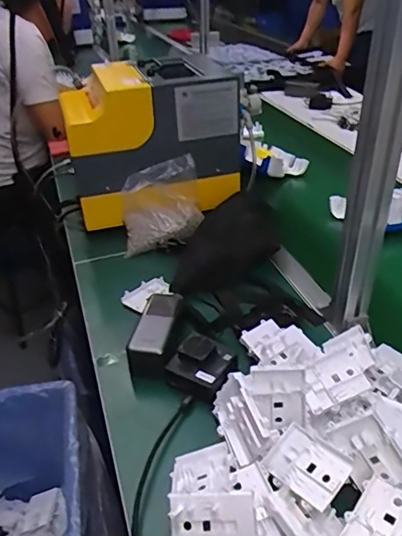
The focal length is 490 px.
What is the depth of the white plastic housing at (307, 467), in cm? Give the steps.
Edge pixels: (276, 442), (340, 490)
True span ≈ 8.5 cm
Apparent span = √((340 - 276)² + (490 - 442)²) = 80 px
Distance from the camera = focal length × true span / apparent span = 490 × 8.5 / 80 = 52.1 cm
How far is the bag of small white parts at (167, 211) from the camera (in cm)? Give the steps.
Edge pixels: (189, 154), (126, 256)
True span ≈ 23.6 cm
Apparent span = √((189 - 126)² + (256 - 154)²) = 120 px
Distance from the camera = focal length × true span / apparent span = 490 × 23.6 / 120 = 96.4 cm
